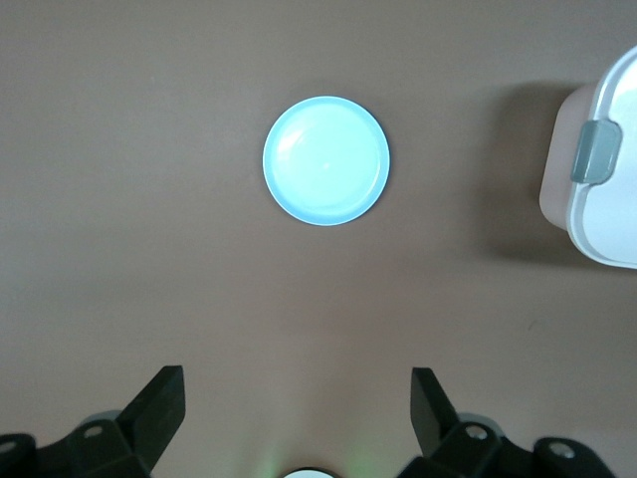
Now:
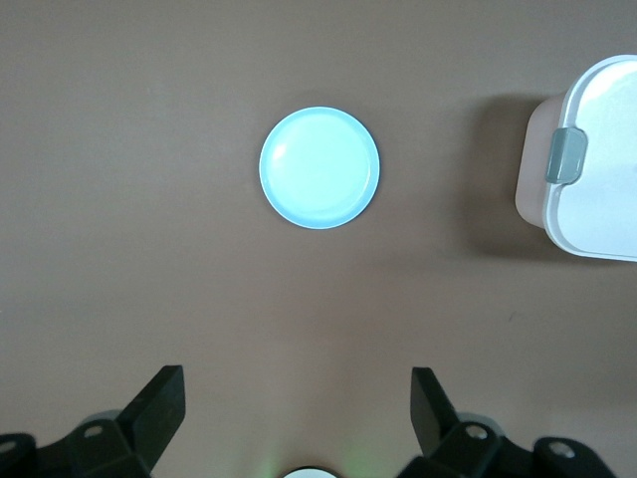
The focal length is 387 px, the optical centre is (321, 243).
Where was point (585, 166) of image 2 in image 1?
[618, 164]
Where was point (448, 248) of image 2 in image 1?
[463, 249]
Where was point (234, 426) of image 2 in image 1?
[237, 421]
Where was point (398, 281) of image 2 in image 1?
[408, 282]
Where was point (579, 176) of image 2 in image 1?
[611, 176]
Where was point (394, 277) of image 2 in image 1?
[404, 278]
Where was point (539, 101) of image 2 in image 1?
[572, 89]
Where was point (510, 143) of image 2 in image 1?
[535, 136]
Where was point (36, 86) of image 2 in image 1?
[44, 75]
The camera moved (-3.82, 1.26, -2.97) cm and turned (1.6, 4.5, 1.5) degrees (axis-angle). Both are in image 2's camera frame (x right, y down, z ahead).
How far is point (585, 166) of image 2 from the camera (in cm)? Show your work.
In image 1: (618, 164)
Lens distortion: small
Corrected for the turn = (618, 164) rotated by (-1.6, -4.5, -1.5) degrees = (569, 172)
Shift in x = 569 - 585 = -16 px
Pixels from centre = 569 - 321 = 248 px
Depth = (focal length * move right - pixels from centre * move ahead) / shift = (387 * (-3.82) - 248 * (-2.97)) / (-16) = (-1478.34 - (-736.56)) / (-16) = -741.78 / (-16) = 46.4 cm
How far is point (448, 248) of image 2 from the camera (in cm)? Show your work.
In image 1: (463, 249)
Lens distortion: small
Corrected for the turn = (463, 249) rotated by (-1.6, -4.5, -1.5) degrees = (430, 256)
Shift in x = 430 - 448 = -18 px
Pixels from centre = 430 - 321 = 109 px
Depth = (focal length * move right - pixels from centre * move ahead) / shift = (387 * (-3.82) - 109 * (-2.97)) / (-18) = (-1478.34 - (-323.73)) / (-18) = -1154.61 / (-18) = 64.1 cm
